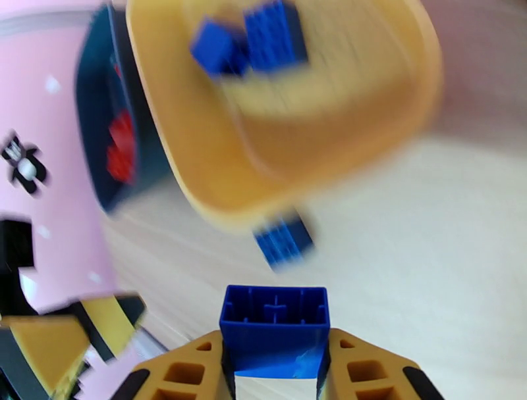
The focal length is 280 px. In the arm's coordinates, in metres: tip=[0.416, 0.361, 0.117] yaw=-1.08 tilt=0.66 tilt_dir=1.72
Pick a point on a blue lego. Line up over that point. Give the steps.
Blue lego: at (275, 328)
Going straight down, the gripper lands at: (278, 345)
Gap right in the image ~ 0.008 m
Gap up in the image ~ 0.022 m
Image right, in the arm's axes = (cos(yaw), sin(yaw)) = (cos(-1.08), sin(-1.08)) = (0.471, -0.882)
Image up, in the arm's axes = (-sin(yaw), cos(yaw)) = (0.882, 0.471)
Move = gap right * image right + gap up * image up = 0.008 * (0.471, -0.882) + 0.022 * (0.882, 0.471) = (0.023, 0.003) m
New position = tip + move = (0.416, 0.361) + (0.023, 0.003) = (0.439, 0.364) m
Length of the move = sqrt(0.023**2 + 0.003**2) = 0.023 m
Lined up before moving (within 0.02 m)? 0.023 >= 0.02, so no
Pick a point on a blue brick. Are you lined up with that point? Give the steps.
Blue brick: at (218, 49)
Going straight down, the gripper lands at: (278, 345)
Gap right in the image ~ -0.093 m
Gap up in the image ~ 0.130 m
Image right, in the arm's axes = (cos(yaw), sin(yaw)) = (cos(-1.08), sin(-1.08)) = (0.471, -0.882)
Image up, in the arm's axes = (-sin(yaw), cos(yaw)) = (0.882, 0.471)
Move = gap right * image right + gap up * image up = -0.093 * (0.471, -0.882) + 0.130 * (0.882, 0.471) = (0.071, 0.143) m
New position = tip + move = (0.416, 0.361) + (0.071, 0.143) = (0.487, 0.504) m
Length of the move = sqrt(0.071**2 + 0.143**2) = 0.160 m
Lined up (within 0.02 m)? 0.160 >= 0.02, so no
